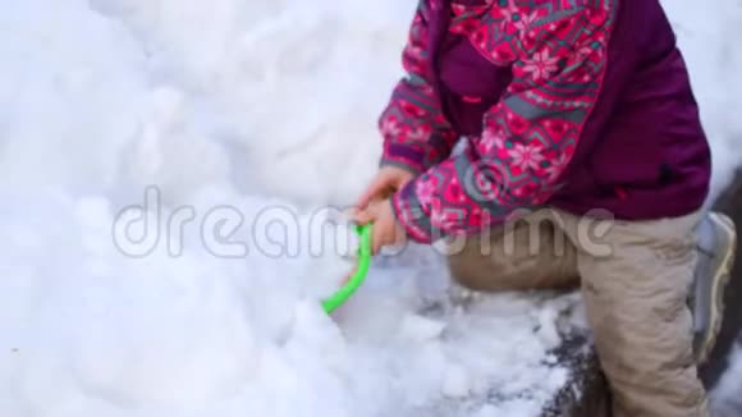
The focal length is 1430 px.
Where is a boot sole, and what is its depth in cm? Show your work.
Location: (719, 283)
Opposite edges: (705, 361), (728, 218)
Apparent span = √((728 - 705)² + (361 - 218)²) = 145 px
Actual span ≈ 19.1 cm
Depth = focal length × actual span / apparent span = 1430 × 19.1 / 145 = 188.4 cm
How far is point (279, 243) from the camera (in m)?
1.752
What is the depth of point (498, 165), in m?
1.603
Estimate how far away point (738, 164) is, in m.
2.041
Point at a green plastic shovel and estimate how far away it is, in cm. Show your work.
Location: (356, 274)
Opposite edges: (330, 312), (370, 225)
Apparent span = √((370 - 330)² + (312 - 225)²) = 96 px
Actual span ≈ 11.3 cm
Depth = focal length × actual span / apparent span = 1430 × 11.3 / 96 = 168.3 cm
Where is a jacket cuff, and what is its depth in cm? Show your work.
Location: (412, 215)
Opposite edges: (401, 189), (426, 243)
Apparent span = √((426 - 401)² + (243 - 189)²) = 60 px
Actual span ≈ 7.0 cm
Depth = focal length × actual span / apparent span = 1430 × 7.0 / 60 = 166.8 cm
